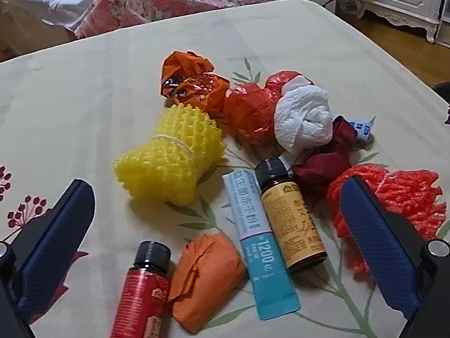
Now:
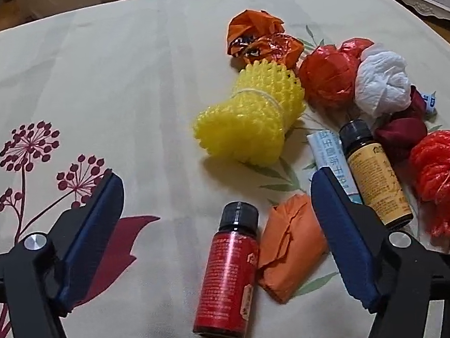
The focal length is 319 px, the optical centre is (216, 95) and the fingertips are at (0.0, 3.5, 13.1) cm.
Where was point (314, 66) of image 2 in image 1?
[233, 105]
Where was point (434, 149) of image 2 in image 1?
[349, 186]
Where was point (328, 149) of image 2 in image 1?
[241, 188]
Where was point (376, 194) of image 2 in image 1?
[285, 233]
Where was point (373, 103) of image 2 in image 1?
[289, 141]
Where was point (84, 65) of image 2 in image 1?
[35, 109]
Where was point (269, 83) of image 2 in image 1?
[181, 128]
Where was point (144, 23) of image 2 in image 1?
[92, 64]
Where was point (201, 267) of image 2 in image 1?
[118, 299]
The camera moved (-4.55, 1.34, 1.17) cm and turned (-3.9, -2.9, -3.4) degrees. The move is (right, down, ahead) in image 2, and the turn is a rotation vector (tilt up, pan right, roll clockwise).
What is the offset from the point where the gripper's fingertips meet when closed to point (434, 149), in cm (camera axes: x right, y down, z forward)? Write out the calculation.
Same point in image 1: (349, 186)
Lens distortion: too large to triangulate
Depth ≈ 14.9 cm
Right of the camera ≈ 12.5 cm
Down from the camera ≈ 3.1 cm
Offset = (right, down, depth) − fingertips = (12.5, 3.1, 14.9) − (0.0, 3.5, 13.1) = (12.5, -0.4, 1.8) cm
Between the fingers? no
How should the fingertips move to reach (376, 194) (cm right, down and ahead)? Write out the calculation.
Same point in image 1: (285, 233)
Lens distortion: too large to triangulate
Depth ≈ 15.2 cm
Right of the camera ≈ 8.7 cm
Down from the camera ≈ 5.4 cm
Offset = (right, down, depth) − fingertips = (8.7, 5.4, 15.2) − (0.0, 3.5, 13.1) = (8.7, 1.9, 2.1) cm
Between the fingers? no
